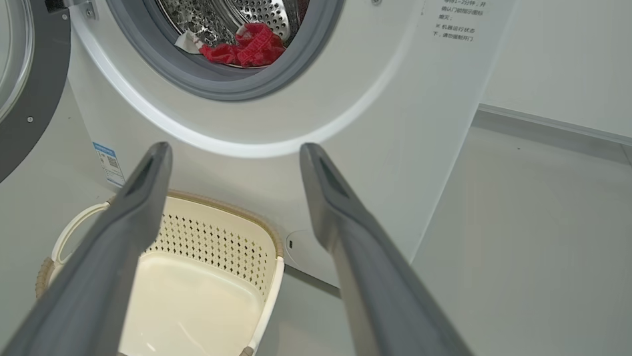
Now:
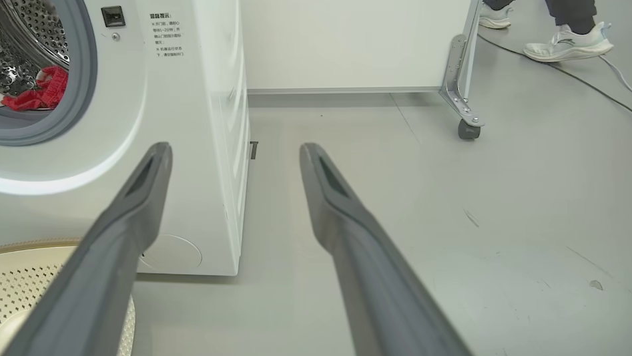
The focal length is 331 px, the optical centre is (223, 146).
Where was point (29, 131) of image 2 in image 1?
[226, 86]
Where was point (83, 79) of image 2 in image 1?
[311, 43]
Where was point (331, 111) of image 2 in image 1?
[529, 144]
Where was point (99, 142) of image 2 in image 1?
[296, 117]
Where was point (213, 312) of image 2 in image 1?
[346, 333]
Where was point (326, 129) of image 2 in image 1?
[519, 165]
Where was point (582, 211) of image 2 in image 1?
out of view
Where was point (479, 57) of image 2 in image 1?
out of view
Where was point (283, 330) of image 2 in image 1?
out of view
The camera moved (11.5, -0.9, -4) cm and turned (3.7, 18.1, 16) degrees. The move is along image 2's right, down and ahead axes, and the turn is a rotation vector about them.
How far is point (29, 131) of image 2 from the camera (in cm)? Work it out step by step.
Match in image 1: (226, 86)
Lens distortion: small
With the camera's turn undone = (226, 86) rotated by (-3.7, -18.1, -16) degrees = (105, 122)
Disparity in x = 105 - 29 = 76 px
Pixels from centre = 105 - 223 = -118 px
Depth = (focal length * move right - pixels from centre * move ahead) / disparity = (331 * 11.5 - (-118) * (-4)) / 76 = (3806.5 - 472) / 76 = 3334.5 / 76 = 43.9 cm
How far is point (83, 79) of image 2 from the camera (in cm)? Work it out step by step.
Match in image 1: (311, 43)
Lens distortion: small
With the camera's turn undone = (311, 43) rotated by (-3.7, -18.1, -16) degrees = (178, 63)
Disparity in x = 178 - 83 = 95 px
Pixels from centre = 178 - 223 = -45 px
Depth = (focal length * move right - pixels from centre * move ahead) / disparity = (331 * 11.5 - (-45) * (-4)) / 95 = (3806.5 - 180) / 95 = 3626.5 / 95 = 38.2 cm
